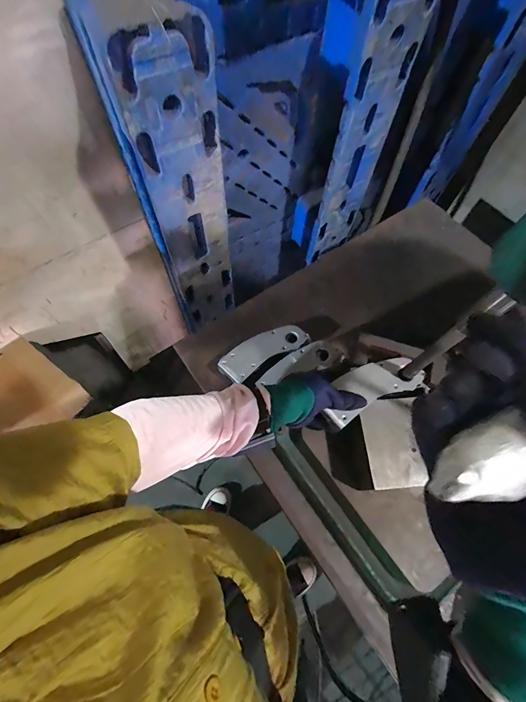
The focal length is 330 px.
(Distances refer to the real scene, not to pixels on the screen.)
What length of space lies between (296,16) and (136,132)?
361 mm

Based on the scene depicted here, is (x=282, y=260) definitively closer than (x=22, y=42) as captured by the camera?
No

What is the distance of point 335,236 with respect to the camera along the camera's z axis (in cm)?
100.8

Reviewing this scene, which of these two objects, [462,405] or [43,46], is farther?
[43,46]

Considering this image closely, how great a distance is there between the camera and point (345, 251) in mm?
788

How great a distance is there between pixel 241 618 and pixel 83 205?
2.504ft

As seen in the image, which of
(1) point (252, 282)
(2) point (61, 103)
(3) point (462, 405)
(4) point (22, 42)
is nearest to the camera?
(3) point (462, 405)

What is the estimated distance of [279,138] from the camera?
758mm

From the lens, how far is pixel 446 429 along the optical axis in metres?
0.179

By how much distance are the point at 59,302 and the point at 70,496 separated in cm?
72.3

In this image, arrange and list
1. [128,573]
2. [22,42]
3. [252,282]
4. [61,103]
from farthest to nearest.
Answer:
1. [252,282]
2. [61,103]
3. [22,42]
4. [128,573]

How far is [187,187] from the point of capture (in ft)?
1.955

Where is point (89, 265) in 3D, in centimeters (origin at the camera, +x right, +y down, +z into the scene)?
(-42.9, -21.0, 81.0)

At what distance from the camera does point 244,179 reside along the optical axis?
0.794 meters

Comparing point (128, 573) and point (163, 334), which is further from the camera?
point (163, 334)

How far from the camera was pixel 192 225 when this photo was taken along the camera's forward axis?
676 millimetres

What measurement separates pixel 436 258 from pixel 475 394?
760 millimetres

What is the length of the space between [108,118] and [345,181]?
0.531m

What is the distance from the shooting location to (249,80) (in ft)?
2.021

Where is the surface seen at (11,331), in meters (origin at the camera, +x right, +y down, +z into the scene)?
(-0.626, -0.049, 0.817)

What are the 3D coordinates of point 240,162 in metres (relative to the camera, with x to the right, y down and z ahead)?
(-0.052, -0.429, 0.748)

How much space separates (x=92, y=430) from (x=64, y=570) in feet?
0.451

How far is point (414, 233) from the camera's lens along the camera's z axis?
0.821 m
